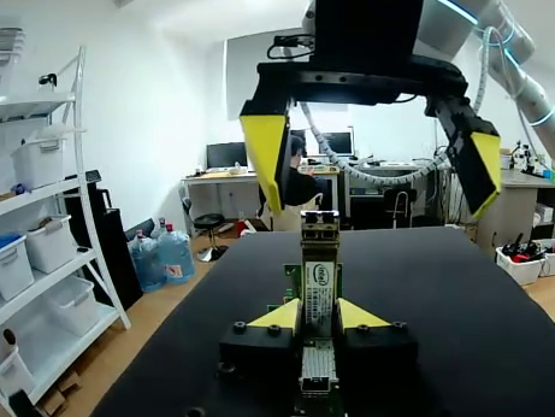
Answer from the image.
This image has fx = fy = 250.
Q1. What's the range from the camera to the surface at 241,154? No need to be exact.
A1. 320 centimetres

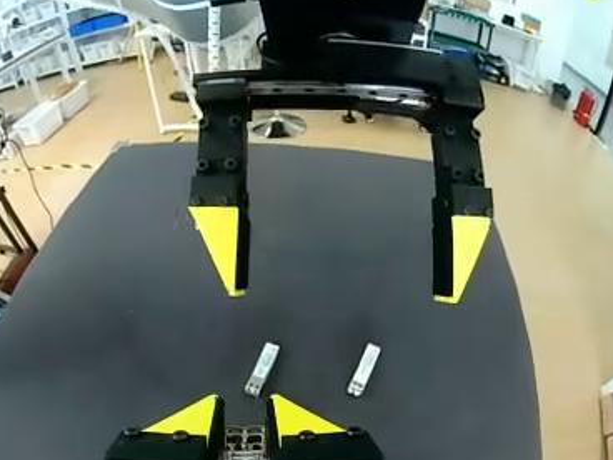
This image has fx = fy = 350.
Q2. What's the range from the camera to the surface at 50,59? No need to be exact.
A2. 332 centimetres

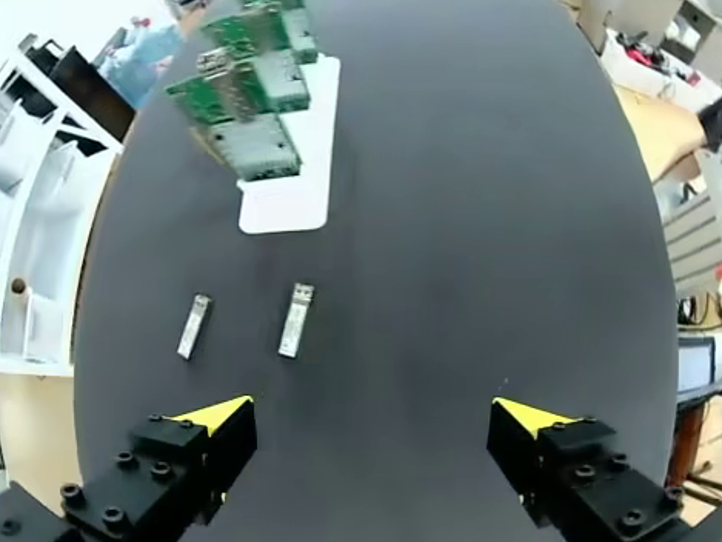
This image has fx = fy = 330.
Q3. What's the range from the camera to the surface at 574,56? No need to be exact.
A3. 31 centimetres

